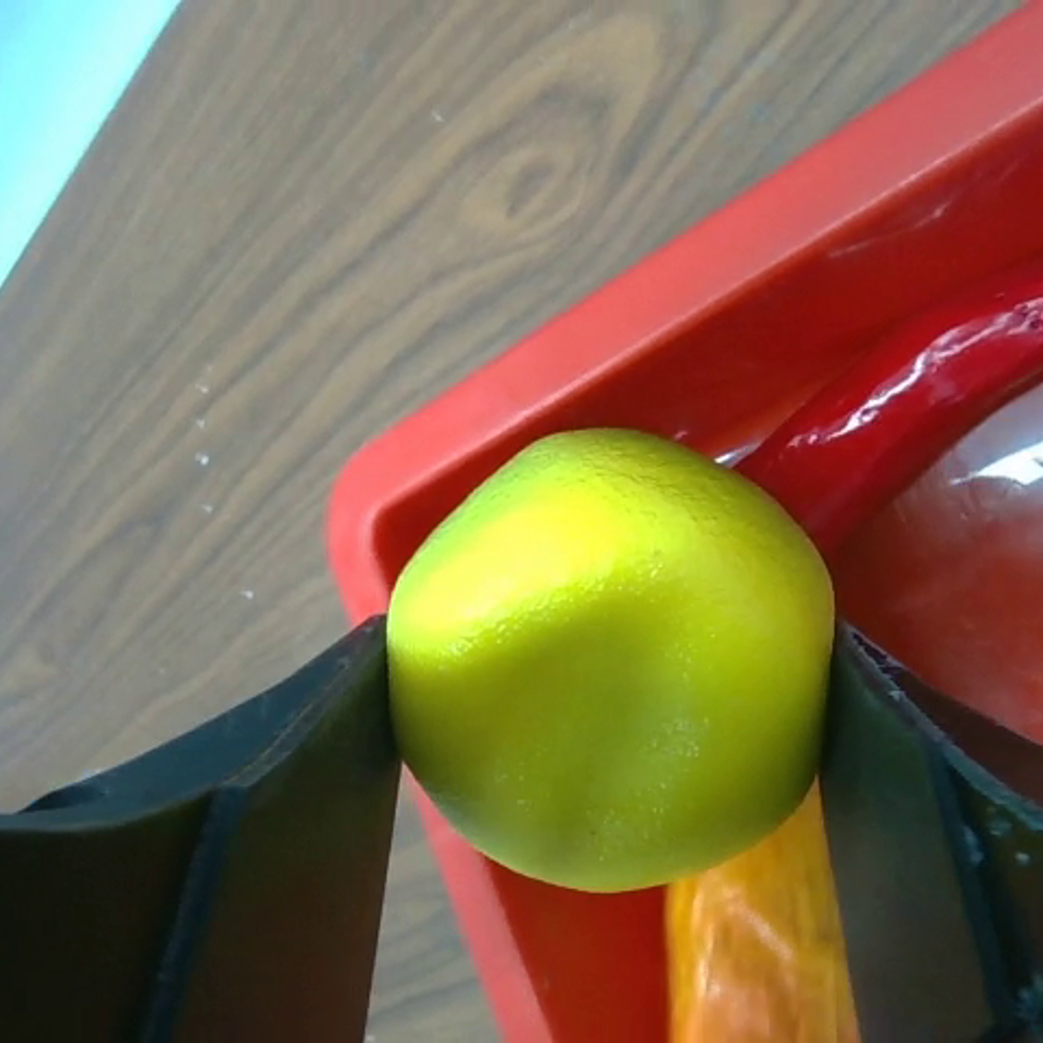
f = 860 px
Prompt: What is the depth value of the yellow lemon?
a) 4.4 in
b) 7.9 in
Response: a

Prompt: Could a parallel gripper set to 3.4 in close around the yellow lemon?
a) No
b) Yes
Response: b

